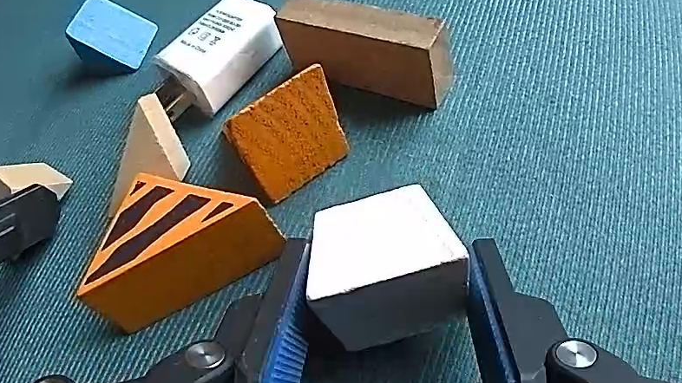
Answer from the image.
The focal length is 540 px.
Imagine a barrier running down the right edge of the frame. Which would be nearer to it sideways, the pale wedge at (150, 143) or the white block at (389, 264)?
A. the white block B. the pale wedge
A.
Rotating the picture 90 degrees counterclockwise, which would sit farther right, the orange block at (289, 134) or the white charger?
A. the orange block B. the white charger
A.
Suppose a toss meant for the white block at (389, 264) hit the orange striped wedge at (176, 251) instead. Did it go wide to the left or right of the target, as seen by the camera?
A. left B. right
A.
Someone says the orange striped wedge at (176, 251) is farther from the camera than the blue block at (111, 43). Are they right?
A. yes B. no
B.
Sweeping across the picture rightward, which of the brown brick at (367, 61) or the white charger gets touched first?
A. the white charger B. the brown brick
A.
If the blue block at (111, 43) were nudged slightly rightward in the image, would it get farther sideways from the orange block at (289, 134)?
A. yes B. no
B.
